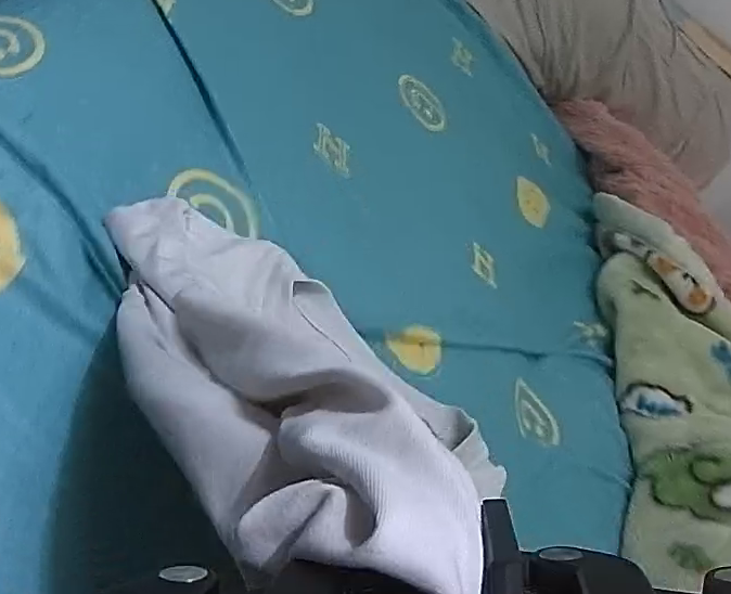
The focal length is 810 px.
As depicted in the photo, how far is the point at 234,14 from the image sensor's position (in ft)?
2.28

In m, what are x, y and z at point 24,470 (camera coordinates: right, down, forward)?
(-0.162, 0.079, 0.353)

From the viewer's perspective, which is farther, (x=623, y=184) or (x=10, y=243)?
(x=623, y=184)

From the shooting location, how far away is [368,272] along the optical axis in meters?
0.64

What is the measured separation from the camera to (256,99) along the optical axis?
651 millimetres

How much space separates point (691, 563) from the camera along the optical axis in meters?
0.64

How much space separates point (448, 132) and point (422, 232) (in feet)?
0.69

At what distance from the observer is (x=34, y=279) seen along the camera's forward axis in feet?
1.33

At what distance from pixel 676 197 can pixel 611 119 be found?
18.9cm

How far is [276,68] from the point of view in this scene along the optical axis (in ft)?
2.29

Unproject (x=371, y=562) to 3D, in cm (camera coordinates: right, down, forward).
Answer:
(0.0, 3.7, 11.1)

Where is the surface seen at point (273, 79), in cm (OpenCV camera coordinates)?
(-8.1, -18.7, 68.6)

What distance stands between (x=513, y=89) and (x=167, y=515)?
0.89 meters

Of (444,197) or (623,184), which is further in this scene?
(623,184)

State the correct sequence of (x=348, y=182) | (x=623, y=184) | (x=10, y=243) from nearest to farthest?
(x=10, y=243), (x=348, y=182), (x=623, y=184)

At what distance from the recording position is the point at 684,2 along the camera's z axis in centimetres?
133.2

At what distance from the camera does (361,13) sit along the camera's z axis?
899 millimetres

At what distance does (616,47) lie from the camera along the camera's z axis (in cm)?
120.7

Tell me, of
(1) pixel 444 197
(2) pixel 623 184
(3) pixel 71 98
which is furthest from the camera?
(2) pixel 623 184

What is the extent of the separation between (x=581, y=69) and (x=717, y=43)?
12.51 inches

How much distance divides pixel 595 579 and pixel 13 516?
312 millimetres

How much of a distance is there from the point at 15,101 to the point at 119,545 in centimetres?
28.0

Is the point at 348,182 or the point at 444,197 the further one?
the point at 444,197
